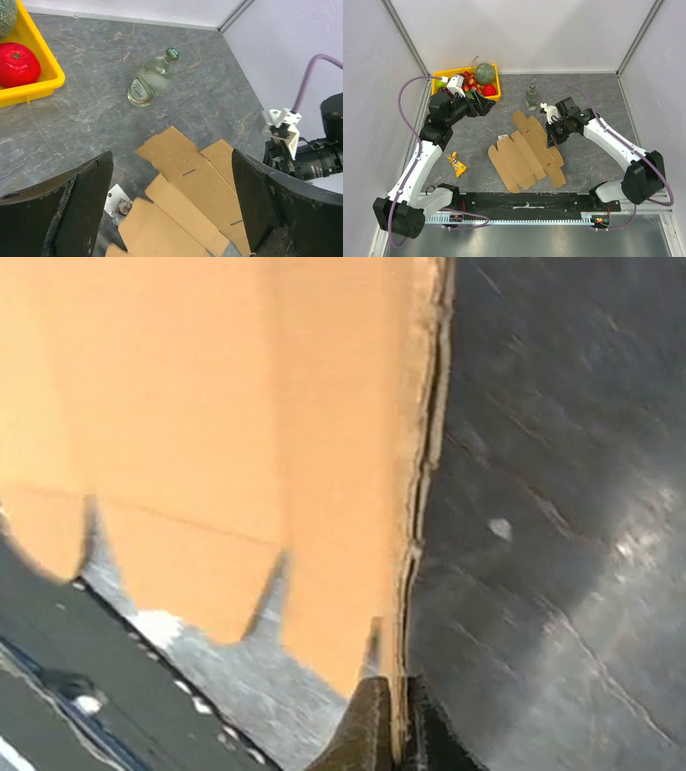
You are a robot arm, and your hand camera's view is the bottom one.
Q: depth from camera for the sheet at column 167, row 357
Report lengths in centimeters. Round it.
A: 28
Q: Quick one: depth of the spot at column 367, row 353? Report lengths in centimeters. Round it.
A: 24
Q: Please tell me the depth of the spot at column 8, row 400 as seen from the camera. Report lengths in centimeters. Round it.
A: 33
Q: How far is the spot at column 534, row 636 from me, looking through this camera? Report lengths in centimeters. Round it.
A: 26
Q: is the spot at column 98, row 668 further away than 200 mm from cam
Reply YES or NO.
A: YES
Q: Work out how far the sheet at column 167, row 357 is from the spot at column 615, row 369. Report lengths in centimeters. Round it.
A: 14
